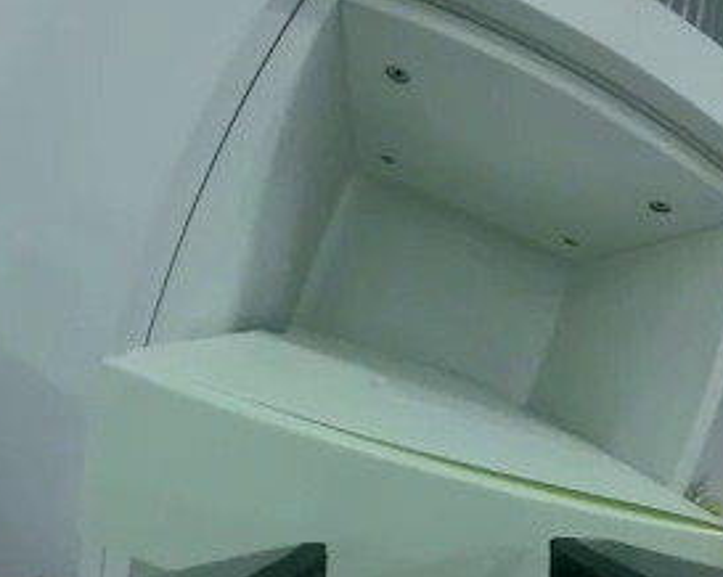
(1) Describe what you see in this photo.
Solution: The photo shows an empty white alcove or shelf with a flat ledge, seen at a tilt. Small round fittings are set into its upper surface, and plain pale surfaces surround it. Two dark gripper tips show at the bottom edge.
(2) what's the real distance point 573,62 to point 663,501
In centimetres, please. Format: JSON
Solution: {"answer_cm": 20.1}
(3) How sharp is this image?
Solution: Soft and slightly blurry.
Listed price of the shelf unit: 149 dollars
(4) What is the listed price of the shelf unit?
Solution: 149 dollars
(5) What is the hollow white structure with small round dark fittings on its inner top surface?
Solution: It looks like an empty white built-in shelf or display alcove.
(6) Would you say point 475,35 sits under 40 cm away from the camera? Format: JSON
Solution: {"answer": true}
